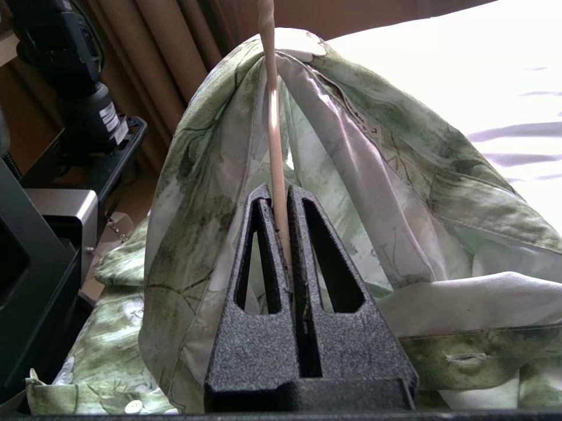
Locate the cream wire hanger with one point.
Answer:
[274,117]

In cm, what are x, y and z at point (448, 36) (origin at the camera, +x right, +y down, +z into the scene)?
(24.3, -25.3, 56.5)

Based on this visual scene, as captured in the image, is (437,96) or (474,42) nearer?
(437,96)

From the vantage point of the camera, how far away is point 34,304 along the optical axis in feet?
1.264

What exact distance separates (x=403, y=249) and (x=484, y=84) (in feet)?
1.204

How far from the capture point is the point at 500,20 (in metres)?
0.557

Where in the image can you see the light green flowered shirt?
(403, 176)

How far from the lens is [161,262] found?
175 mm

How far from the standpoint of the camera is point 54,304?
0.417 metres

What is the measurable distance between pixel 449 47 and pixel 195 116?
1.642 ft

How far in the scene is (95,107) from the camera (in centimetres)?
57.0

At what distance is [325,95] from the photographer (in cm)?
16.1

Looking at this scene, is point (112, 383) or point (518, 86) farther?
point (518, 86)

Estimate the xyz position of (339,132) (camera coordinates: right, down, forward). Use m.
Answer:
(0.024, -0.033, 0.162)

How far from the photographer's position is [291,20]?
4.389 ft

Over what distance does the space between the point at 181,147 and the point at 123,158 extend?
18.50 inches

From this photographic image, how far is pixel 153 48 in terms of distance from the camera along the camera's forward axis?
1250mm

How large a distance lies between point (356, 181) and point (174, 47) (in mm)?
1264

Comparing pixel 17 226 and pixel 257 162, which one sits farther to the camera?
pixel 17 226
